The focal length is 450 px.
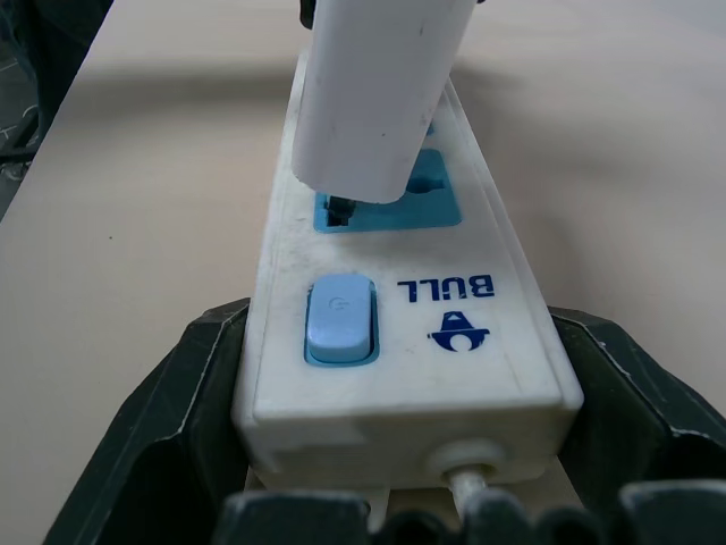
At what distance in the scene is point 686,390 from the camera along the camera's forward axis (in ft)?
0.20

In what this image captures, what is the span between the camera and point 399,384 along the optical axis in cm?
7.0

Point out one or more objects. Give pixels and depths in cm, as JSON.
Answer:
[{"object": "blue switch", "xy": [342, 321], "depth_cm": 7.4}, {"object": "charger", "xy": [380, 85], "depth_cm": 6.9}, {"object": "strip", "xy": [408, 363], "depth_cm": 7.2}]

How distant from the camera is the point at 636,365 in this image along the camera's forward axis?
0.06 meters

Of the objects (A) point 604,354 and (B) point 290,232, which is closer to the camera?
(A) point 604,354

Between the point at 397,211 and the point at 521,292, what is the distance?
31mm

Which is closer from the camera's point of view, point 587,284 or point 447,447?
point 447,447

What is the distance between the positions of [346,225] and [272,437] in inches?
1.73

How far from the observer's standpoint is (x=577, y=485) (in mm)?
72

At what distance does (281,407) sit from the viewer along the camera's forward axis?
0.218 ft

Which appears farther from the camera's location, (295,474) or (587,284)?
(587,284)

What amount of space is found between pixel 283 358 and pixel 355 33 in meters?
0.05

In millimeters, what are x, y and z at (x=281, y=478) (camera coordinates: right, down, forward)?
(-13, 35, 77)

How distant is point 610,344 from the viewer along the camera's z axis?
2.69 inches

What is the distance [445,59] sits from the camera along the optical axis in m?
0.07

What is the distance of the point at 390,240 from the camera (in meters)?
0.09

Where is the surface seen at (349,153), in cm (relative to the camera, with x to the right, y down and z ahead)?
(-0.1, -2.1, 7.9)
